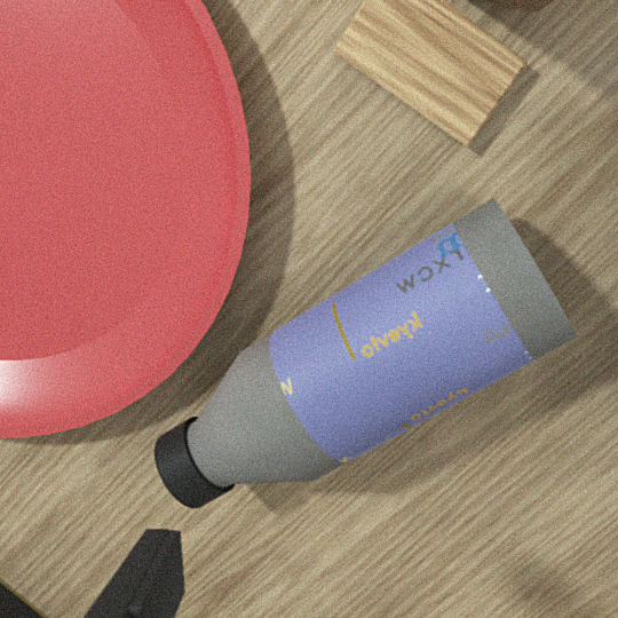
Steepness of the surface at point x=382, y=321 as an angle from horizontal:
37 deg
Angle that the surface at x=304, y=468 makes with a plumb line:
57 deg
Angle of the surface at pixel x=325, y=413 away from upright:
89 deg
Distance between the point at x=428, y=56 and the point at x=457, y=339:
0.093m
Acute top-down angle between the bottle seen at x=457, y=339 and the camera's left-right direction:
34 deg
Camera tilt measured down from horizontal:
72 deg
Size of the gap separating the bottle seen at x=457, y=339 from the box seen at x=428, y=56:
0.020m
